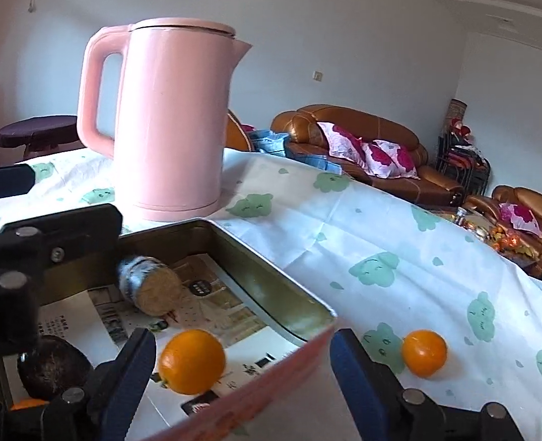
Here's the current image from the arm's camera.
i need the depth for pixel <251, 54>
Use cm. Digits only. 234
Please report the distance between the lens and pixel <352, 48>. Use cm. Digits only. 274
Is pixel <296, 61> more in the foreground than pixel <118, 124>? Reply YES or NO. NO
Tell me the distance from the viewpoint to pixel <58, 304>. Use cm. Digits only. 19
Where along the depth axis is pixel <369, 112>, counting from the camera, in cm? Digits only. 317
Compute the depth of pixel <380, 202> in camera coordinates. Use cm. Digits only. 38
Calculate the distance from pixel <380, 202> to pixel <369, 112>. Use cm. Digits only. 318
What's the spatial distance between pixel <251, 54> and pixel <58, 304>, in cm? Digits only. 261
